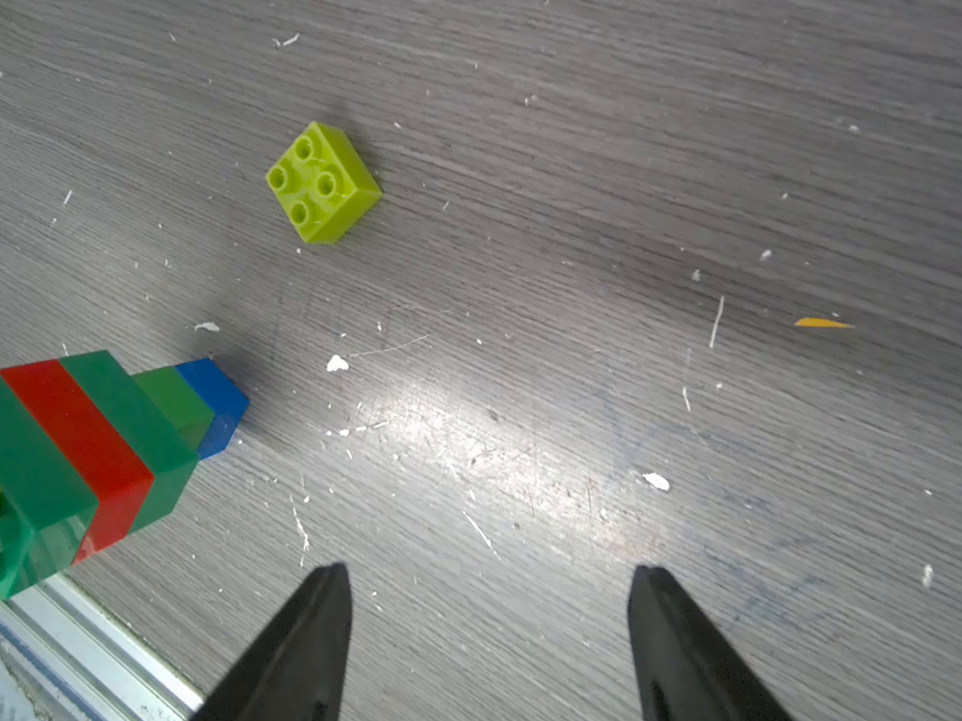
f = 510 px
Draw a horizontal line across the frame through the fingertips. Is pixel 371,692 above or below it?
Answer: below
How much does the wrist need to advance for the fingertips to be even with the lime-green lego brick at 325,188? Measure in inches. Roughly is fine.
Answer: 5 inches
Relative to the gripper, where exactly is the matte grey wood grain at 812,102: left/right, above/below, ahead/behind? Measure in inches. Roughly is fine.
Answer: right 4 inches; up 3 inches; forward 4 inches
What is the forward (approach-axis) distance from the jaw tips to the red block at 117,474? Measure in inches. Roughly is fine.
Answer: 3 inches
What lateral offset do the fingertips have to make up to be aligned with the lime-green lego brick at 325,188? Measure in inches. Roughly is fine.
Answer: left 3 inches
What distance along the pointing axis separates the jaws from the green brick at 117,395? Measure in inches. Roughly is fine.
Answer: 4 inches
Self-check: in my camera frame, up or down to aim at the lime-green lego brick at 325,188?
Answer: up
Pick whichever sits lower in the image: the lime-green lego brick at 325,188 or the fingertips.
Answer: the fingertips
